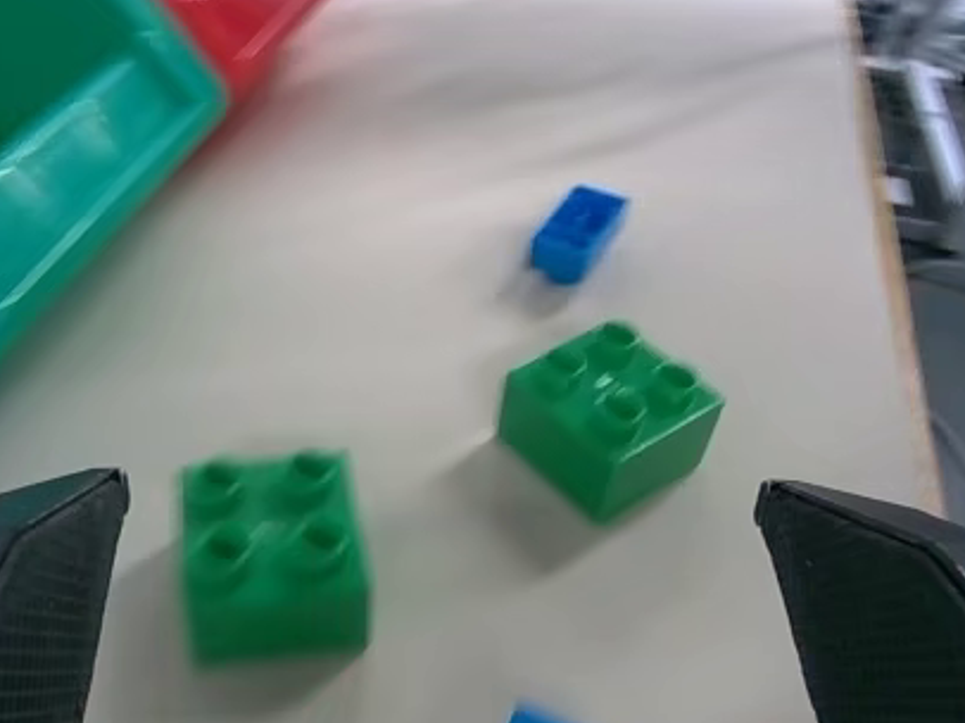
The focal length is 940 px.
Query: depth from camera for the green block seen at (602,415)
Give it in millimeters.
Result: 186 millimeters
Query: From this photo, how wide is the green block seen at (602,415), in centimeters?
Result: 3.8 centimeters
